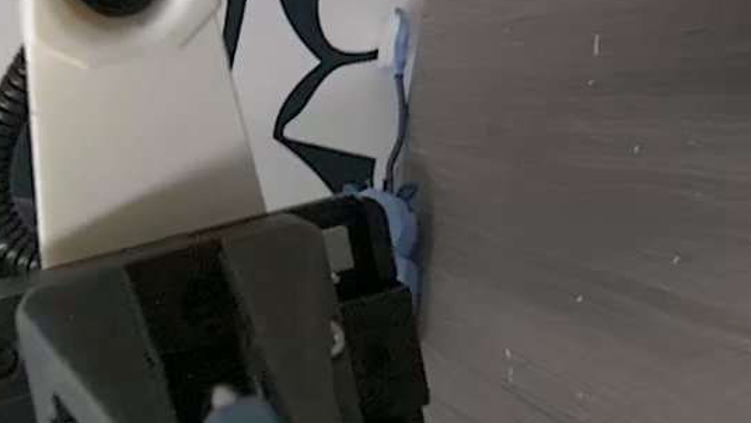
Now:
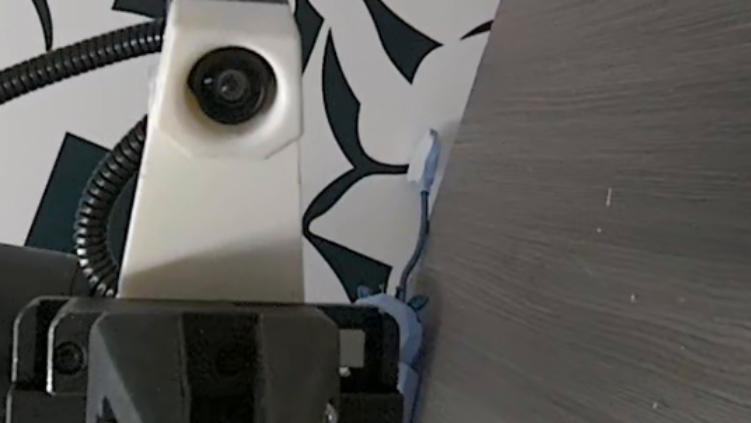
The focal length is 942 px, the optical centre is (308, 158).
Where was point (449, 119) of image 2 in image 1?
out of view
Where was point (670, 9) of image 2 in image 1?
out of view
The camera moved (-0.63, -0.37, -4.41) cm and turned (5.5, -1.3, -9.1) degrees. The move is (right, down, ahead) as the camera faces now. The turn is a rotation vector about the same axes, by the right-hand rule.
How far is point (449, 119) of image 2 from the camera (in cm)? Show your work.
Same point in image 1: out of view, so can't triangulate
Depth by eye ~ 83.6 cm
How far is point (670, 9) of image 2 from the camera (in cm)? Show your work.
Same point in image 1: out of view, so can't triangulate
Depth by eye ~ 52.9 cm
